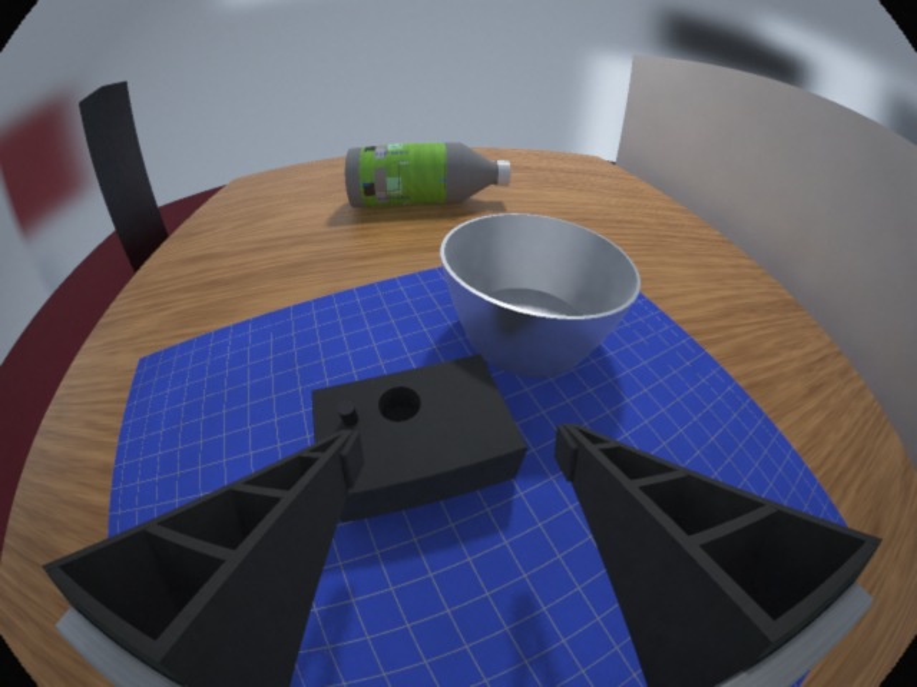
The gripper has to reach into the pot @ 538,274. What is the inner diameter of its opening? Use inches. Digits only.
4.0
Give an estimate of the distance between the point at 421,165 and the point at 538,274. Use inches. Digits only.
7.0
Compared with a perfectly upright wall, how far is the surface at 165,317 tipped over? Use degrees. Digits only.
90
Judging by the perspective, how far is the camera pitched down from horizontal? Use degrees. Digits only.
44
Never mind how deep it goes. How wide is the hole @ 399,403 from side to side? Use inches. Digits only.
0.7
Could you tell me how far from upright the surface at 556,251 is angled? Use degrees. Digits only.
15
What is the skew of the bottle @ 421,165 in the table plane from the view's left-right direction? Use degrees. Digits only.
4
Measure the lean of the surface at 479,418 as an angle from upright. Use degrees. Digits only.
90
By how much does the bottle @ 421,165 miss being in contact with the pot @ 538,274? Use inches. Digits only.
5.5
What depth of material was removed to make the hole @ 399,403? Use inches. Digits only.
0.5
